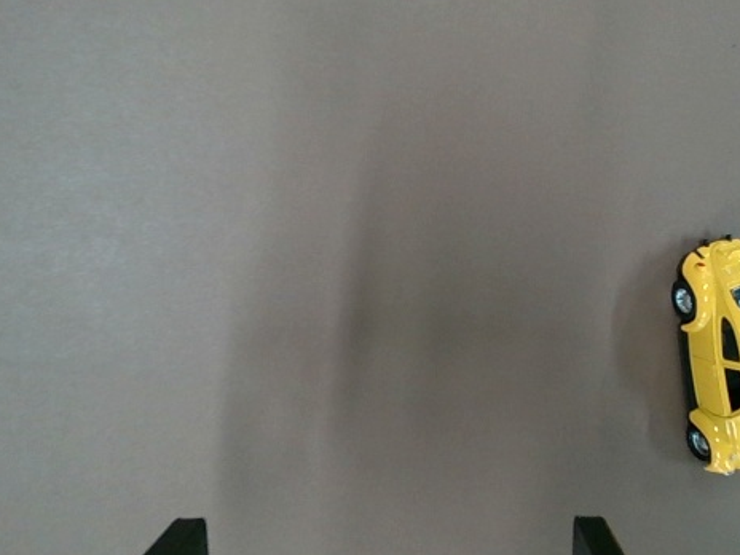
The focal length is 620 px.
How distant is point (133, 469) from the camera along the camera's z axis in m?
0.237

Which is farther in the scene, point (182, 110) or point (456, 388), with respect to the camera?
point (456, 388)

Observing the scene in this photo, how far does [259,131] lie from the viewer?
23.0cm

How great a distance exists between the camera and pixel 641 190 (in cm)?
25.6

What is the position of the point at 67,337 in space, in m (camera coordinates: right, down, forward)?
(-0.106, 0.021, 0.228)

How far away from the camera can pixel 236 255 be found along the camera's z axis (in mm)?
233

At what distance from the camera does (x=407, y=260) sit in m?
0.243

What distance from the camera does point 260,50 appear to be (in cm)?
22.6

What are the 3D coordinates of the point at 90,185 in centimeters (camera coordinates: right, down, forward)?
(-9.6, -3.1, 22.3)

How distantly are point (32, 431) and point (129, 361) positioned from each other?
0.041m

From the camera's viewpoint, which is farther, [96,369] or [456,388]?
[456,388]

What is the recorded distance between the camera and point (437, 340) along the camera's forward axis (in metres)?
0.249

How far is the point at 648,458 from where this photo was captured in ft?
0.896

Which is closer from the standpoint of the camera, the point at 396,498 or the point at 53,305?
the point at 53,305

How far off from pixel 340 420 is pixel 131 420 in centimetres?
7.7

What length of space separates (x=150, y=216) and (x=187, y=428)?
0.261 ft

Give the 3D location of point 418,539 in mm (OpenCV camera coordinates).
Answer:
(21, 112, 259)

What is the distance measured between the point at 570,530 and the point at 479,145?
17.6cm

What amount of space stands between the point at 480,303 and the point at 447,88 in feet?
0.281

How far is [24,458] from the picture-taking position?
0.755ft

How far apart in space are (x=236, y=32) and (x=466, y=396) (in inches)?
6.44
